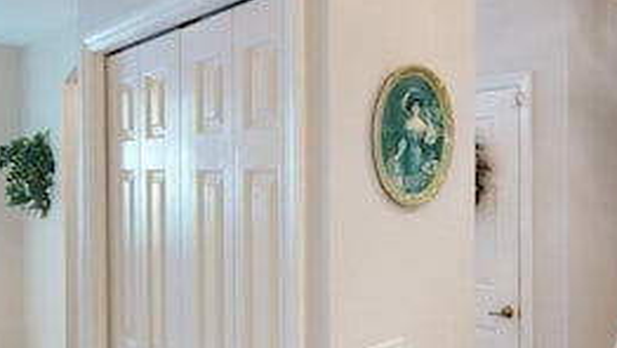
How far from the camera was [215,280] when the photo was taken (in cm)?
155

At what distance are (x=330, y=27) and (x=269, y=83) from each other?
0.89 feet

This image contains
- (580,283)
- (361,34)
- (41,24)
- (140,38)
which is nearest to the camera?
(361,34)

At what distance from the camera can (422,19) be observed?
1.30 meters

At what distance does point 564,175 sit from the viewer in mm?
2543

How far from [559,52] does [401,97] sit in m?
1.69

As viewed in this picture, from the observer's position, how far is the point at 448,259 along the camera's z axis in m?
1.37

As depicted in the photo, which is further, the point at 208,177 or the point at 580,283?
the point at 580,283

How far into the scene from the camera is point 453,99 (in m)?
1.37

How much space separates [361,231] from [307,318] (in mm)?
209

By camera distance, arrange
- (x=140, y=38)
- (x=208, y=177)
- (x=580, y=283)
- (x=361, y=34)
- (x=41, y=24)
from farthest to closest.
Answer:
1. (x=41, y=24)
2. (x=580, y=283)
3. (x=140, y=38)
4. (x=208, y=177)
5. (x=361, y=34)

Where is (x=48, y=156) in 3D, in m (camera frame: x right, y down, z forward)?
(-1.60, -0.11, 3.86)

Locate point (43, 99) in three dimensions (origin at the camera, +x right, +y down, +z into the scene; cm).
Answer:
(-172, -50, 408)

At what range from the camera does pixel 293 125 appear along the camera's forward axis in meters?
1.18

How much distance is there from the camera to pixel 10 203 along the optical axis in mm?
4049

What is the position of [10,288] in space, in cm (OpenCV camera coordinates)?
(-207, 81, 438)

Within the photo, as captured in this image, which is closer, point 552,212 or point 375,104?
point 375,104

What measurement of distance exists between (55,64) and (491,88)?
277 centimetres

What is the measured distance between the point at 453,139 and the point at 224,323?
757mm

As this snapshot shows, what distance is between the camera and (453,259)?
1383 millimetres

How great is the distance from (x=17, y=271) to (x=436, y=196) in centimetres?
394

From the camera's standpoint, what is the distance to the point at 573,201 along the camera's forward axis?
8.39 feet

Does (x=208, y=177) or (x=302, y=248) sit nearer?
(x=302, y=248)
